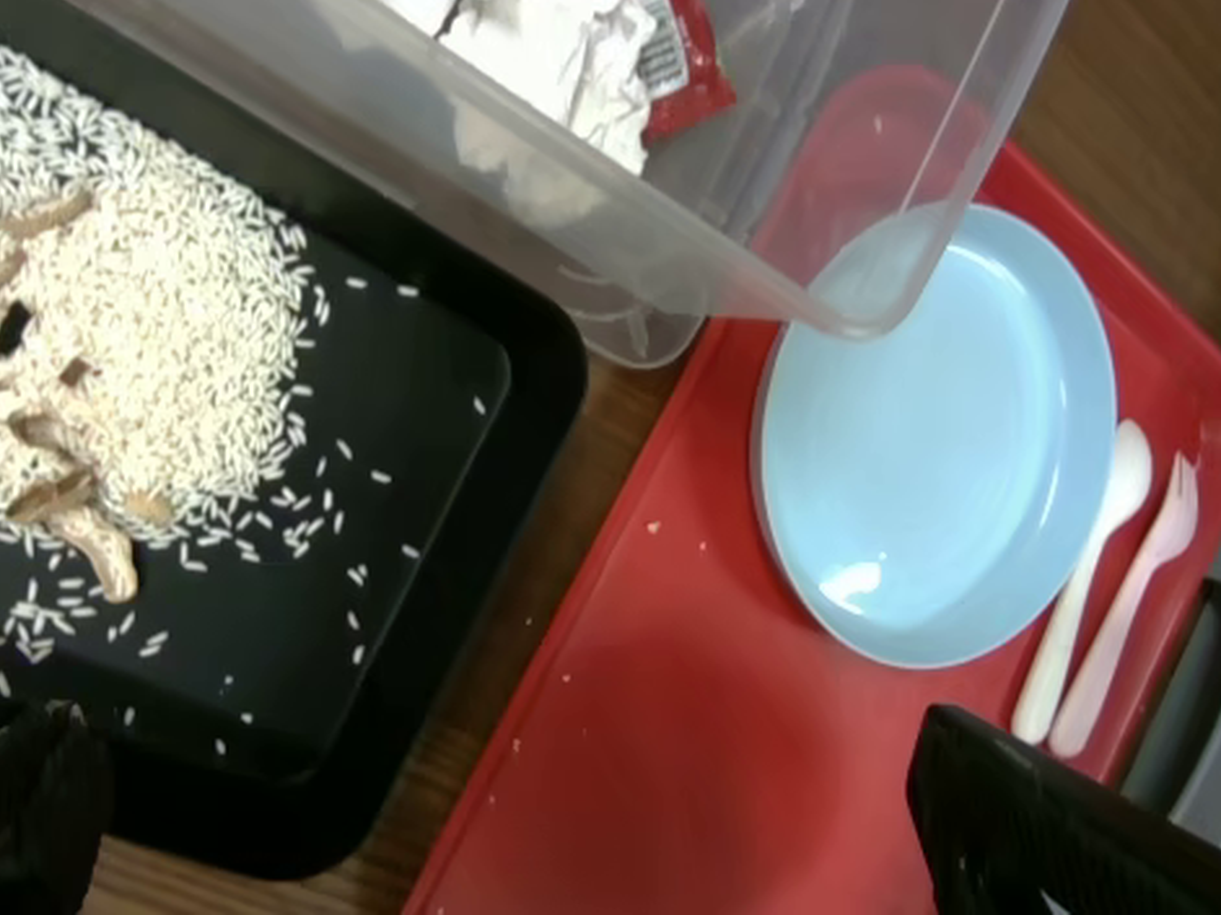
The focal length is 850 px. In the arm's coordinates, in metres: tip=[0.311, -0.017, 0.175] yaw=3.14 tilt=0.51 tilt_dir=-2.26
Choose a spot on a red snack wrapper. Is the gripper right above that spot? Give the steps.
Red snack wrapper: at (690, 86)
Spot straight below the gripper: (312, 517)
Error right in the image ≈ 0.125 m
Error up in the image ≈ 0.146 m
Image right, in the arm's axes = (cos(yaw), sin(yaw)) = (cos(3.14), sin(3.14)) = (-1.000, 0.002)
Image up, in the arm's axes = (-sin(yaw), cos(yaw)) = (-0.002, -1.000)
Move = error right * image right + error up * image up = 0.125 * (-1.000, 0.002) + 0.146 * (-0.002, -1.000) = (-0.125, -0.146) m
Target = tip + move = (0.311, -0.017) + (-0.125, -0.146) = (0.186, -0.163) m
Length of the move = sqrt((-0.125)^2 + (-0.146)^2) = 0.192 m
Lined up (within 0.02 m)? 0.192 >= 0.02, so no
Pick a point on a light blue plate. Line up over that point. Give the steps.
Light blue plate: at (931, 426)
Spot straight below the gripper: (312, 517)
Error right in the image ≈ 0.253 m
Error up in the image ≈ 0.028 m
Image right, in the arm's axes = (cos(yaw), sin(yaw)) = (cos(3.14), sin(3.14)) = (-1.000, 0.002)
Image up, in the arm's axes = (-sin(yaw), cos(yaw)) = (-0.002, -1.000)
Move = error right * image right + error up * image up = 0.253 * (-1.000, 0.002) + 0.028 * (-0.002, -1.000) = (-0.253, -0.027) m
Target = tip + move = (0.311, -0.017) + (-0.253, -0.027) = (0.058, -0.044) m
Length of the move = sqrt((-0.253)^2 + (-0.027)^2) = 0.254 m
Lined up already (within 0.02 m)? 0.254 >= 0.02, so no
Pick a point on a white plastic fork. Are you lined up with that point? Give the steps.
White plastic fork: at (1178, 514)
Spot straight below the gripper: (312, 517)
Error right in the image ≈ 0.405 m
Error up in the image ≈ -0.013 m
Image right, in the arm's axes = (cos(yaw), sin(yaw)) = (cos(3.14), sin(3.14)) = (-1.000, 0.002)
Image up, in the arm's axes = (-sin(yaw), cos(yaw)) = (-0.002, -1.000)
Move = error right * image right + error up * image up = 0.405 * (-1.000, 0.002) + (-0.013) * (-0.002, -1.000) = (-0.405, 0.014) m
Target = tip + move = (0.311, -0.017) + (-0.405, 0.014) = (-0.094, -0.003) m
Length of the move = sqrt((-0.405)^2 + 0.014^2) = 0.405 m
Lined up (within 0.02 m)? 0.405 >= 0.02, so no
